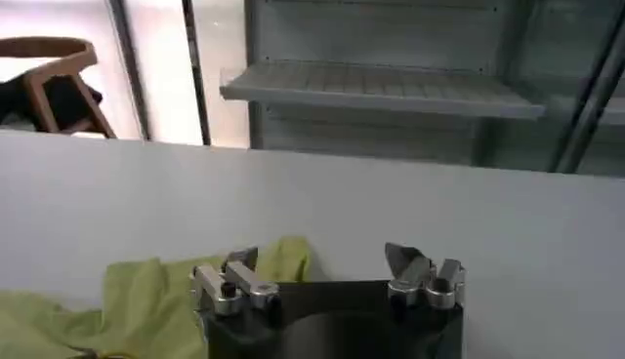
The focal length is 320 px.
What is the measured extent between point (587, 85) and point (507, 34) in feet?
1.47

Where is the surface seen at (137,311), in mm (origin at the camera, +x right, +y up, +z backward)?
(-114, -80, -205)

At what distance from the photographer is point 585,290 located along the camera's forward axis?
9.17 inches

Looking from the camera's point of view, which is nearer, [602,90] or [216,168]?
[216,168]

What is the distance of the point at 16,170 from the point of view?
14.04 inches

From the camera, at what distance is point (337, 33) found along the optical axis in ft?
3.84

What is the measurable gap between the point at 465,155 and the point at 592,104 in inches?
21.51

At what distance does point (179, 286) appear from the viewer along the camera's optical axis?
0.22m

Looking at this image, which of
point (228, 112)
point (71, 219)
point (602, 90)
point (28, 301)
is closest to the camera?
point (28, 301)

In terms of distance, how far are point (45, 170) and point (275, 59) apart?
100.2 centimetres

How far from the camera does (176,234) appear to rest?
273mm

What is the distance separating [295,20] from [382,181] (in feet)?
3.32

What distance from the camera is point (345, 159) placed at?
40.7 cm

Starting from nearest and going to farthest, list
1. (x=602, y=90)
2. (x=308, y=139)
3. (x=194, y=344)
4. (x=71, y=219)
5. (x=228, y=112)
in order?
1. (x=194, y=344)
2. (x=71, y=219)
3. (x=602, y=90)
4. (x=308, y=139)
5. (x=228, y=112)

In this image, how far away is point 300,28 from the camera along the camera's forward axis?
1.18 m

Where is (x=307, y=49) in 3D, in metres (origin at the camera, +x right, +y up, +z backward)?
(-0.034, 0.512, -1.211)

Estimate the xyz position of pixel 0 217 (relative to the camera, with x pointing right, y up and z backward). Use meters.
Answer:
(-0.281, -0.028, -0.286)

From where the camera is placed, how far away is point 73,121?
1367mm

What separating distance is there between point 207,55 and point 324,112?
0.65 meters

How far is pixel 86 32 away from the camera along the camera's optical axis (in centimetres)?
155.5

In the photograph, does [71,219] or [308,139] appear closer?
[71,219]

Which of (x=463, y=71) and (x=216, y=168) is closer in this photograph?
(x=216, y=168)

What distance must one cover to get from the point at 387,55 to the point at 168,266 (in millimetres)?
1153
